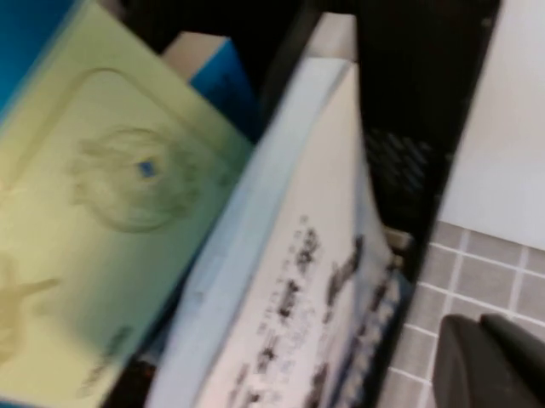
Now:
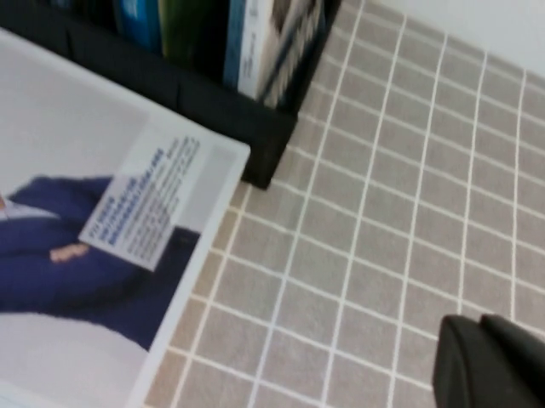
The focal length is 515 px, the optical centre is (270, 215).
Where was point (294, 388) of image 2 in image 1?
out of view
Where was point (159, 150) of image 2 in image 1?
out of view
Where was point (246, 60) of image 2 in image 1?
out of view
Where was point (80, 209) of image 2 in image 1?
out of view
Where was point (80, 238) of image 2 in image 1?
out of view
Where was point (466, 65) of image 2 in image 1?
out of view
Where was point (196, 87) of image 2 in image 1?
out of view
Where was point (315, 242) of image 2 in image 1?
out of view
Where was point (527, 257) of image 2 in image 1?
out of view
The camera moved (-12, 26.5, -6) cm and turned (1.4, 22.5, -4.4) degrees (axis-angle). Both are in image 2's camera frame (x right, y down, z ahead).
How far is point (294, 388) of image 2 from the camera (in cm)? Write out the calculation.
In image 1: out of view, so can't triangulate
Depth by eye ≈ 37.3 cm
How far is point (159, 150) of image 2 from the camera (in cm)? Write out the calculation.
In image 1: out of view, so can't triangulate
Depth by eye ≈ 37.7 cm
